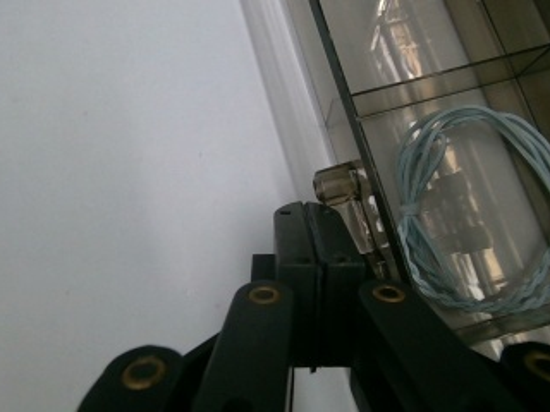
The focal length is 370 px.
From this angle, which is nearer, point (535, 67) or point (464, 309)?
point (464, 309)

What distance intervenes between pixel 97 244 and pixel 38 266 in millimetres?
18

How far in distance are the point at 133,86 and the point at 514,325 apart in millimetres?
137

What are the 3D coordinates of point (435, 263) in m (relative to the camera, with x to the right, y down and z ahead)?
(0.046, 0.017, 0.108)

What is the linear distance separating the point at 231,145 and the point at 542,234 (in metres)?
0.10

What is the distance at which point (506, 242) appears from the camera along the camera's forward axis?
0.383ft

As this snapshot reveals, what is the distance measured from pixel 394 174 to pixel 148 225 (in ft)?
0.25

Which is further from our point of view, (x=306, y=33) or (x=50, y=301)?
(x=306, y=33)

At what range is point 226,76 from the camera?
0.412ft

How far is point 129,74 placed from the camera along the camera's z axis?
0.12m

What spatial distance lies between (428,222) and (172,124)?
0.09m

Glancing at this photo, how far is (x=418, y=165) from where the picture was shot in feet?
0.39

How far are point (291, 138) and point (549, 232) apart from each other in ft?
0.28

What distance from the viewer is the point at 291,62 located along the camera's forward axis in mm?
127

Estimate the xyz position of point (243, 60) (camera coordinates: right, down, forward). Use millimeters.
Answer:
(-11, -49, 127)

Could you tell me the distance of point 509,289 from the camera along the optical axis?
0.11 metres

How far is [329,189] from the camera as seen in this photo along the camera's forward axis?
0.09 metres

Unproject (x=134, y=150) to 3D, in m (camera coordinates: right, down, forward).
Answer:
(-0.045, -0.018, 0.119)

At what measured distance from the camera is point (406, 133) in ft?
0.40

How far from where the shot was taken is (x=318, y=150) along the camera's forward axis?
121 mm

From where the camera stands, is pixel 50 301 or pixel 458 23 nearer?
pixel 50 301
